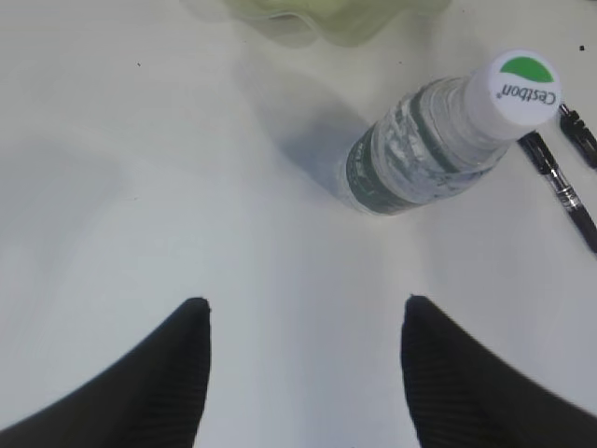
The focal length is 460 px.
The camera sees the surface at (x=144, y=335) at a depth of 29 centimetres.
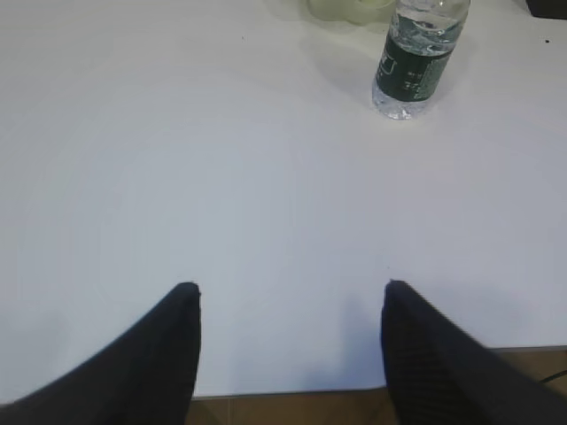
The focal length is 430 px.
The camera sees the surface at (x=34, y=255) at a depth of 34 centimetres.
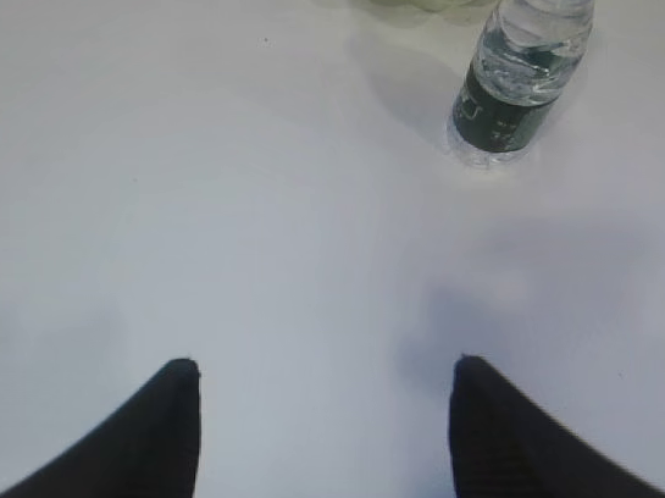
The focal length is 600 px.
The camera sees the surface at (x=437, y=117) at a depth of 45 centimetres.
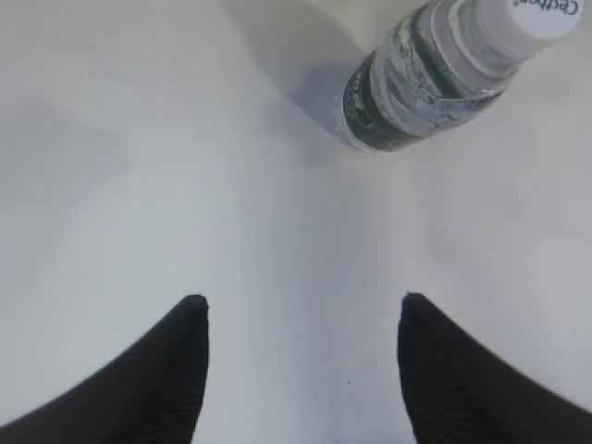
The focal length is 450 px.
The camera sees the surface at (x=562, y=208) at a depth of 34 centimetres.
